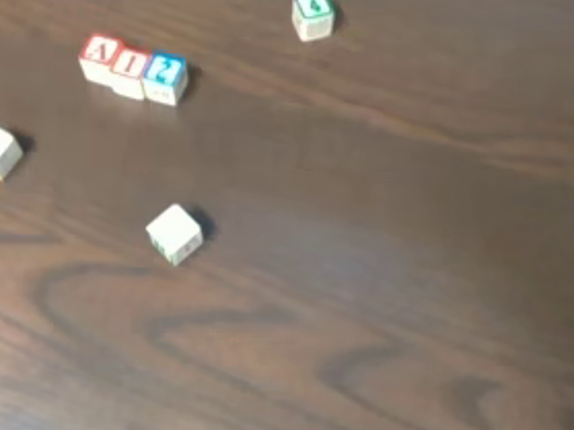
Now determine: the surface at (50, 254) or the surface at (274, 66), which is farther from the camera? The surface at (274, 66).
what is distance between the surface at (50, 254) and the surface at (449, 19)
Answer in m. A rough figure will do. 0.42 meters.
How far does the surface at (324, 291) sit from the surface at (13, 149) in m? A rough figure will do. 0.28 meters.
What's the depth to the surface at (324, 291) in m? A rough figure will do. 0.52 meters.
